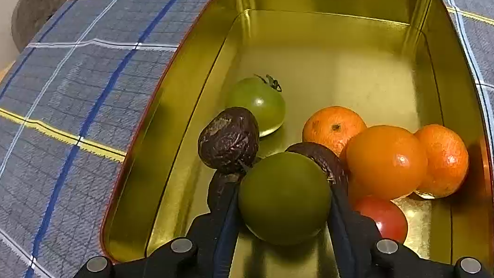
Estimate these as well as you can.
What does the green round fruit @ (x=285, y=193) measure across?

Probably around 3.5 cm.

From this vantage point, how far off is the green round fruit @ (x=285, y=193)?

Its depth is about 9.9 cm.

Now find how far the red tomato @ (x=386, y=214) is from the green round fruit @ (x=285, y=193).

roughly 5.7 cm

